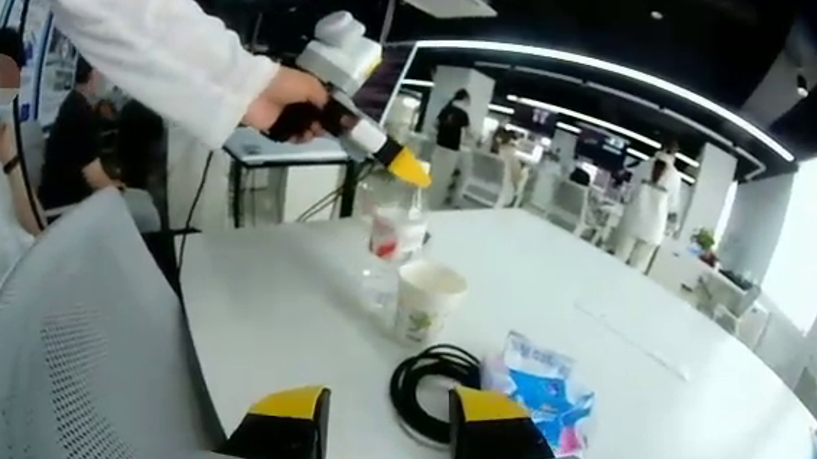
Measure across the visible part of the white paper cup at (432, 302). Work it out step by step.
Actual size ~ 6.2 cm
Edges: (397, 299), (458, 305)
Size in pixels = sqrt((458 - 397)**2 + (305 - 299)**2) = 61 px
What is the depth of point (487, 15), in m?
2.499
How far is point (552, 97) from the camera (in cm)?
448.3
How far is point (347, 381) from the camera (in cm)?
26.5
